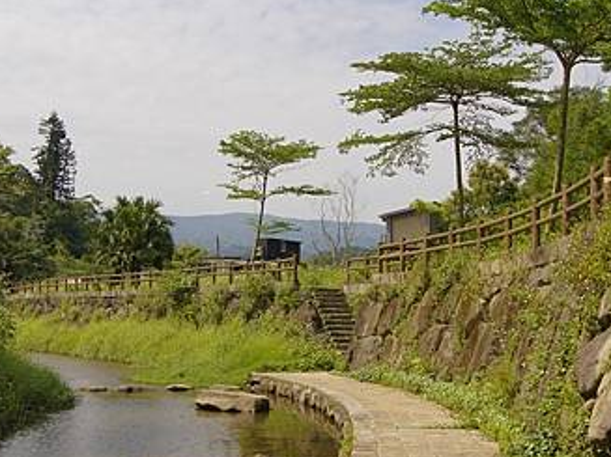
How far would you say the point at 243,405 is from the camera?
57.3 feet

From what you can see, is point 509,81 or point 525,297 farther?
point 509,81

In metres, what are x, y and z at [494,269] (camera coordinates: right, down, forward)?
(3.50, 0.77, 16.06)

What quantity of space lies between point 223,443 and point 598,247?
280 inches

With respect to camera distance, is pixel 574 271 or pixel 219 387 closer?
pixel 574 271

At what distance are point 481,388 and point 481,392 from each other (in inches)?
15.4

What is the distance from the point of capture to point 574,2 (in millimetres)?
17654

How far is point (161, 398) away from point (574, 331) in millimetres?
12789

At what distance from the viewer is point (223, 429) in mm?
15316

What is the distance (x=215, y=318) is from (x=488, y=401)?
1790cm

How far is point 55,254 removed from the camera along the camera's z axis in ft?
202

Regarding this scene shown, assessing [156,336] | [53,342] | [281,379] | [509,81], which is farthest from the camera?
[53,342]

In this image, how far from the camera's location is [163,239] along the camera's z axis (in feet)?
149

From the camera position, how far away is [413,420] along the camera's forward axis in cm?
1255

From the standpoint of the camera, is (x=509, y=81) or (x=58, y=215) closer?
(x=509, y=81)

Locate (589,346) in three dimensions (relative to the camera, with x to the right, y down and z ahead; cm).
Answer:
(290, 120, 883)

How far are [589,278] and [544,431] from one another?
179 centimetres

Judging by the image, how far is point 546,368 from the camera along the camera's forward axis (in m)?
10.3

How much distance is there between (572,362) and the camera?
937 cm

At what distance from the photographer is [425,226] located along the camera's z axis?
124 feet

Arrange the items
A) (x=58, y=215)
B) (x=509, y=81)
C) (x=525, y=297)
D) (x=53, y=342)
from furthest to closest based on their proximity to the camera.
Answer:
1. (x=58, y=215)
2. (x=53, y=342)
3. (x=509, y=81)
4. (x=525, y=297)

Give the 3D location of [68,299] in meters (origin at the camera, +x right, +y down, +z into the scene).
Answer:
(-11.42, 3.42, 41.29)

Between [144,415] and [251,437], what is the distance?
373 centimetres
